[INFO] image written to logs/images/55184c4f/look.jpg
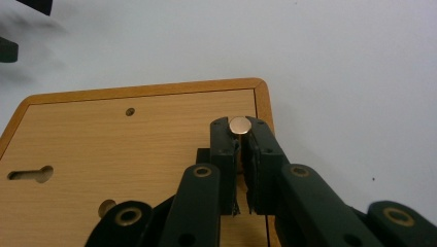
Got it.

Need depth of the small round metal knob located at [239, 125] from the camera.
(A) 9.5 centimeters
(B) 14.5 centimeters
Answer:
(A) 9.5 centimeters
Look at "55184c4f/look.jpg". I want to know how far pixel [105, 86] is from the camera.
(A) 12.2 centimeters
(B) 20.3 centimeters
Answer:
(B) 20.3 centimeters
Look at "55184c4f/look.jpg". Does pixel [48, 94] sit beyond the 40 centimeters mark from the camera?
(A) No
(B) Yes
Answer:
(A) No
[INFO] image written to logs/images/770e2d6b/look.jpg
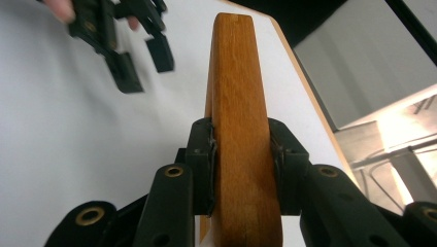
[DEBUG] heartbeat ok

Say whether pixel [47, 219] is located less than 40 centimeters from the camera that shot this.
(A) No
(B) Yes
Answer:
(B) Yes
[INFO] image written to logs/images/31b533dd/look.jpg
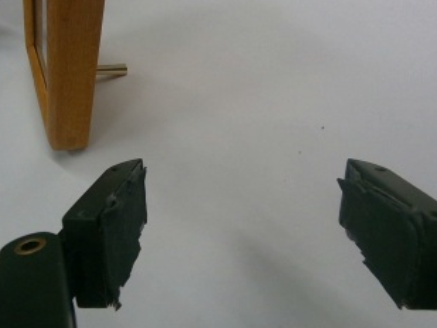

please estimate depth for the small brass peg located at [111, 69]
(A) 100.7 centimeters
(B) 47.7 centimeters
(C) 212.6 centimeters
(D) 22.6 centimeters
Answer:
(D) 22.6 centimeters
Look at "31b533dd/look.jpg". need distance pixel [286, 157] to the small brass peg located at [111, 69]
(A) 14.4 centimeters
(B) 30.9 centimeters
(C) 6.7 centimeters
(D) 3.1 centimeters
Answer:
(A) 14.4 centimeters
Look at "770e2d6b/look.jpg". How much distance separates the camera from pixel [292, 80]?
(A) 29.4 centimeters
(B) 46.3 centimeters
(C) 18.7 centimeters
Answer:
(B) 46.3 centimeters
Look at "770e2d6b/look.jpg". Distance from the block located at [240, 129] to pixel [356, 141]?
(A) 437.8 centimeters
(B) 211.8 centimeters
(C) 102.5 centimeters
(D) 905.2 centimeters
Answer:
(B) 211.8 centimeters
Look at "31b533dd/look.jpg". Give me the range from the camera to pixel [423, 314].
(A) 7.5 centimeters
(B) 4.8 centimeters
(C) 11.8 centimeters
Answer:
(C) 11.8 centimeters
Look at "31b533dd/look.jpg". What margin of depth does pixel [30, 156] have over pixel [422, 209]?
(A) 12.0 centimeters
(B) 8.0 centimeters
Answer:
(A) 12.0 centimeters
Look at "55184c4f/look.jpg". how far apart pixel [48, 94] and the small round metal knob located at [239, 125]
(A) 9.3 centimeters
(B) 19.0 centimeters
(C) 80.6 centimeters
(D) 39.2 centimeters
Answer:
(B) 19.0 centimeters
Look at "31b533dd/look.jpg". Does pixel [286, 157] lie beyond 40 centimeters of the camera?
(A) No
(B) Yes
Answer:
(A) No
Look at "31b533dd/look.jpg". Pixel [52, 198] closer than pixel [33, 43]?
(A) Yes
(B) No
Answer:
(A) Yes
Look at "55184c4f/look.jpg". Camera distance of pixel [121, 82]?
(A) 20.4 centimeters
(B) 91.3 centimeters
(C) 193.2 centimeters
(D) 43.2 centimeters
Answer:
(A) 20.4 centimeters
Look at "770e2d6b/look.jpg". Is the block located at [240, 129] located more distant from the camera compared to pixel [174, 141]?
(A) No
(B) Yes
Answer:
(A) No
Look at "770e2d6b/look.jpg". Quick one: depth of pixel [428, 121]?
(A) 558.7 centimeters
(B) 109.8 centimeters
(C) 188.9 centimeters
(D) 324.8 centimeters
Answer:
(D) 324.8 centimeters
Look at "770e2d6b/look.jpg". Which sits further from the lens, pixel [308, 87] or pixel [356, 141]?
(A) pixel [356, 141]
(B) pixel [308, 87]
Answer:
(A) pixel [356, 141]
